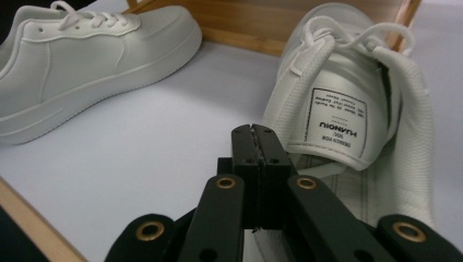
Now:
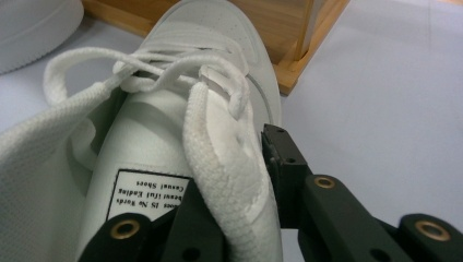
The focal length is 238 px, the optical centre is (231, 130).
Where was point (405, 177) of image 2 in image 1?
out of view
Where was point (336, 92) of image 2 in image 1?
[435, 78]
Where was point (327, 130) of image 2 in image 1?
[439, 106]
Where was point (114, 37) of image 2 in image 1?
[226, 52]
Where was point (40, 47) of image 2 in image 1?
[176, 63]
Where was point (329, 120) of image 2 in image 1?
[438, 99]
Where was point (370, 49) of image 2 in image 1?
[453, 44]
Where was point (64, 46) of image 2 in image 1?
[188, 62]
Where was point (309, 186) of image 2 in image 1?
on the gripper
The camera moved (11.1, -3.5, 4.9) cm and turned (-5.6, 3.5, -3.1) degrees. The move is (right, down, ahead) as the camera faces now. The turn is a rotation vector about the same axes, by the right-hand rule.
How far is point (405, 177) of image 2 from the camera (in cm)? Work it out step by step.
In image 1: out of view, so can't triangulate
Depth by eye ~ 16.0 cm
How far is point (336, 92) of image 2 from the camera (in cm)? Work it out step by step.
In image 1: (435, 78)
Lens distortion: small
With the camera's turn undone = (435, 78) rotated by (5.6, -3.5, 3.1) degrees = (418, 67)
Shift in x = 418 - 336 = 82 px
Pixels from centre = 418 - 231 = 187 px
Depth = (focal length * move right - pixels from centre * move ahead) / shift = (238 * 11.1 - 187 * 4.9) / 82 = (2641.8 - 916.3) / 82 = 1725.5 / 82 = 21.0 cm
